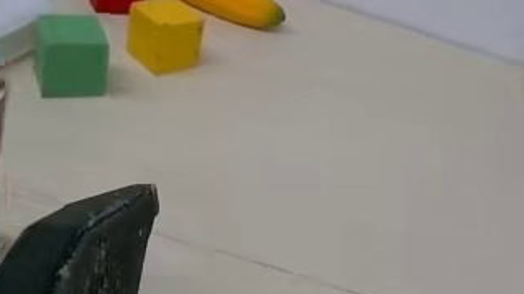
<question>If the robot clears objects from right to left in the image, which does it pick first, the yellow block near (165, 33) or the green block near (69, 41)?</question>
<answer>the yellow block</answer>
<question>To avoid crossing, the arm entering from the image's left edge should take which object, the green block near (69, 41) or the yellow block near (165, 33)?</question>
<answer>the green block</answer>
